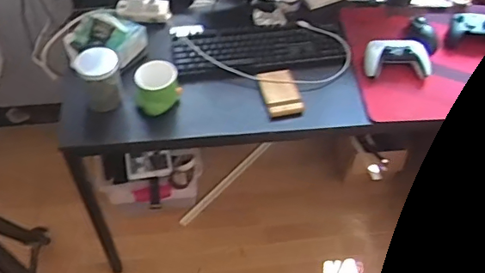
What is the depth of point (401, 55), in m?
1.26
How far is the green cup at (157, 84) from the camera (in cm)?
114.4
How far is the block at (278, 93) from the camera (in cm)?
121.7
